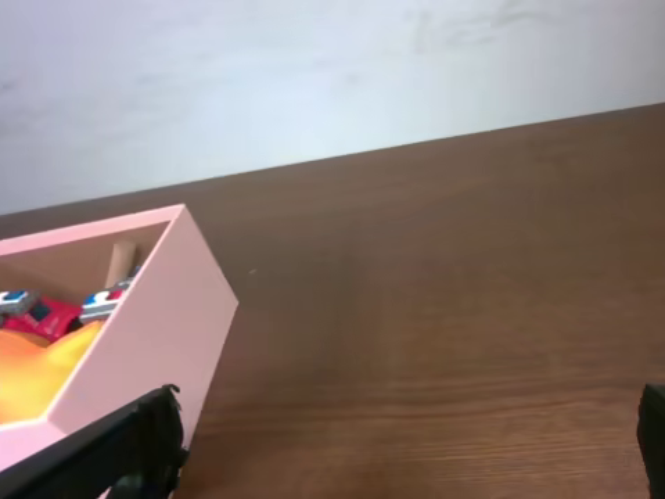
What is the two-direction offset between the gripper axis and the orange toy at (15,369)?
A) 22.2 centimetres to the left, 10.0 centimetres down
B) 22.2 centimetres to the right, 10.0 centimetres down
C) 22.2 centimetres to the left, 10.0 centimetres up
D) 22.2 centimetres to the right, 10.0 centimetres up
A) 22.2 centimetres to the left, 10.0 centimetres down
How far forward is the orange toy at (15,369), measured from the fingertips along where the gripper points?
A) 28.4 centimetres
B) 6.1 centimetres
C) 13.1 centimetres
C) 13.1 centimetres
